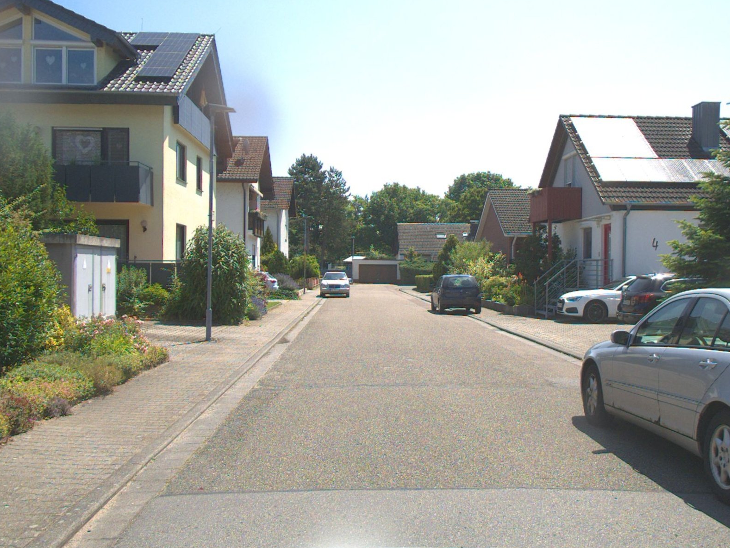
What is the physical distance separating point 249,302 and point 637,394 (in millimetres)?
15493

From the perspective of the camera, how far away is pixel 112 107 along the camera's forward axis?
2400 cm

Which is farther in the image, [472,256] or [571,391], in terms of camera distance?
[472,256]

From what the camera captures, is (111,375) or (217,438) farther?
(111,375)

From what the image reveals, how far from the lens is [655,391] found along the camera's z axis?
20.5 feet

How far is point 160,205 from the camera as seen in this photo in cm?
2409

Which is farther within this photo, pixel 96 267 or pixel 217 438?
pixel 96 267

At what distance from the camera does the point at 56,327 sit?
11.4 meters

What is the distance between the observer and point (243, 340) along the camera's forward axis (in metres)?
16.2

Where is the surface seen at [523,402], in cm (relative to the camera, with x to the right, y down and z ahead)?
(186, 144, 874)

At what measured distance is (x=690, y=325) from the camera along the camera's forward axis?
19.6ft

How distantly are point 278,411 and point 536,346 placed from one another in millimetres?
8796

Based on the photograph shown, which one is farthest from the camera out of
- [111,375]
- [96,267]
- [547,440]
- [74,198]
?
[74,198]

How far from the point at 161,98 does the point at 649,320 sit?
1940 cm

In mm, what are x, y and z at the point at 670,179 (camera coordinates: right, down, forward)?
(10448, -3063, 25285)

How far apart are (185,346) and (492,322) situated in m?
11.1

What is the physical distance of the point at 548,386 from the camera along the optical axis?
33.1ft

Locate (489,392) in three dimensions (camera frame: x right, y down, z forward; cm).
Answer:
(159, 144, 948)

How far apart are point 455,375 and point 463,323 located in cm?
1151

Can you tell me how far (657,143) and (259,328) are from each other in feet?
55.7

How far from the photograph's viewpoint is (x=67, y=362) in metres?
9.84

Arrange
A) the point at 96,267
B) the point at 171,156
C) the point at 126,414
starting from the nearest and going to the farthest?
the point at 126,414
the point at 96,267
the point at 171,156

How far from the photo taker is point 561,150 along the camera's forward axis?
30.9 m
